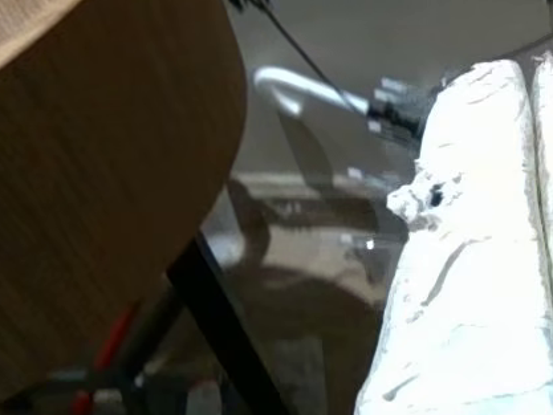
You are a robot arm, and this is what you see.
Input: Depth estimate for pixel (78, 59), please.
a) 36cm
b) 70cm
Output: a)
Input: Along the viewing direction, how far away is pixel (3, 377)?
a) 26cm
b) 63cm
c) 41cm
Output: c)
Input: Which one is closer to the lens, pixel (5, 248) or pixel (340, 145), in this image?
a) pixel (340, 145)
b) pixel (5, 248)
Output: b)
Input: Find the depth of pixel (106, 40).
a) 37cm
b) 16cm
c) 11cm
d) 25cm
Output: a)
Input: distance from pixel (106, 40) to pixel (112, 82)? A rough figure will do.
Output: 2cm
